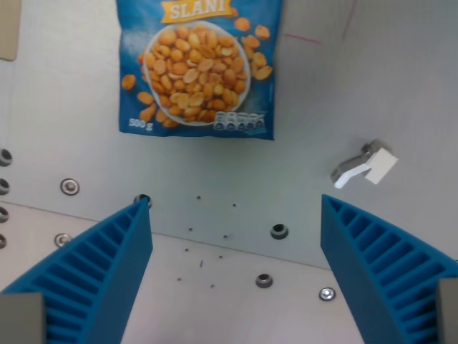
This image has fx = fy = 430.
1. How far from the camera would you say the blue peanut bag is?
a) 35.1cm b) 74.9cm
a) 35.1cm
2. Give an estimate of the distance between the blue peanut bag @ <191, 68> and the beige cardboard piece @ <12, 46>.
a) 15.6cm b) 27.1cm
a) 15.6cm
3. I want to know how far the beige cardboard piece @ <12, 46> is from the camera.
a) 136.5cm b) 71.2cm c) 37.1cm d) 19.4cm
c) 37.1cm
